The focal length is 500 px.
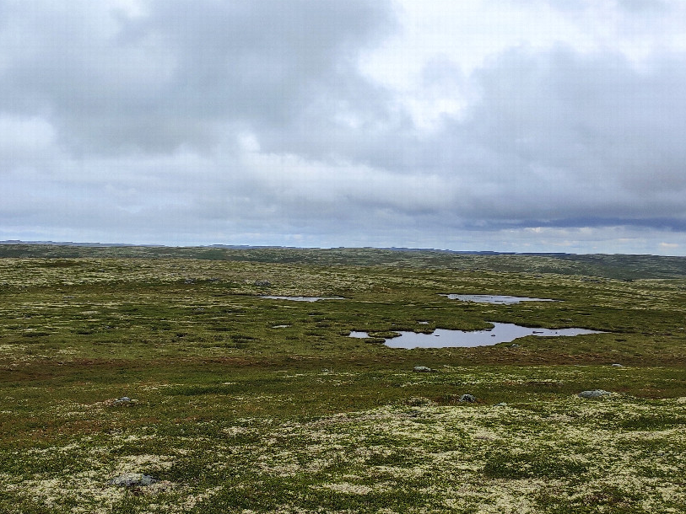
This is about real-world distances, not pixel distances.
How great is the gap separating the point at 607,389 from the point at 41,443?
144 ft

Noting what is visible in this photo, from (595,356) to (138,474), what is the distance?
66.1 meters

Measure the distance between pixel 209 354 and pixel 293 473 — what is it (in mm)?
41388

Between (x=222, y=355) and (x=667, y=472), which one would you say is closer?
(x=667, y=472)

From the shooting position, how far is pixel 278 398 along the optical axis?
131 feet

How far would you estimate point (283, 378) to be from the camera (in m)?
48.5

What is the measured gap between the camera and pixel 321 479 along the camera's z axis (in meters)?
24.3

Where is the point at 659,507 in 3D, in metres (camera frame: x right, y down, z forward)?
(13.13, 10.55, 22.39)

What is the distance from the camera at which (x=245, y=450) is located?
2786 centimetres

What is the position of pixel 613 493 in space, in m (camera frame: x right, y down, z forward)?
(11.94, 10.62, 23.71)

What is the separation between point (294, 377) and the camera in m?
49.3

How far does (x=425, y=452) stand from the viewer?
28.2 metres

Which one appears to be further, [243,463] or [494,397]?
[494,397]

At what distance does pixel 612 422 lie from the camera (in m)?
34.3

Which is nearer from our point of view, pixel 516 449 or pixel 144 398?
pixel 516 449

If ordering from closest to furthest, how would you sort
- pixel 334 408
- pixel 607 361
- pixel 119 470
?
pixel 119 470, pixel 334 408, pixel 607 361

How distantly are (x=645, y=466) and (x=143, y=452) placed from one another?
2619 centimetres

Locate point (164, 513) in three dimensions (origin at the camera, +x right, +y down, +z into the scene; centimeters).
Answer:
(-752, 1071, 2047)

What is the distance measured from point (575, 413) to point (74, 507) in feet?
104

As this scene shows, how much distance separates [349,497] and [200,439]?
11272 mm

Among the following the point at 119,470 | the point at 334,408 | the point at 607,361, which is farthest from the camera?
the point at 607,361

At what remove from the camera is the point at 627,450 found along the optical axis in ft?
95.3

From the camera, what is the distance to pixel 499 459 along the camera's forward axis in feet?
90.1
